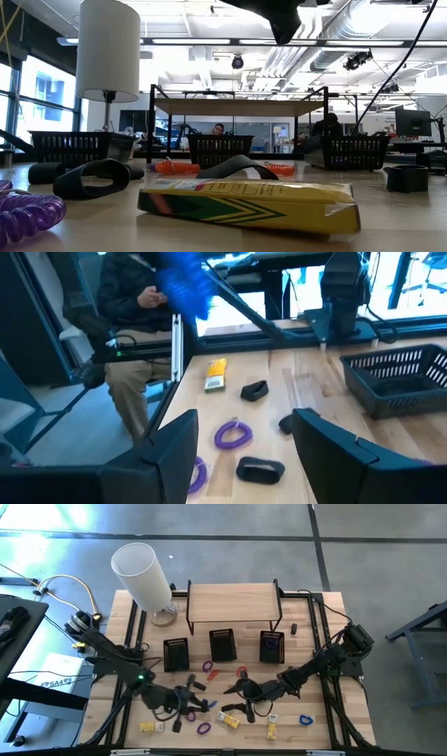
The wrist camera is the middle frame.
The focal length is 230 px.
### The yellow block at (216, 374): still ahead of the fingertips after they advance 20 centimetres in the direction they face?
yes

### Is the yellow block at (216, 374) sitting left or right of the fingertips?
left

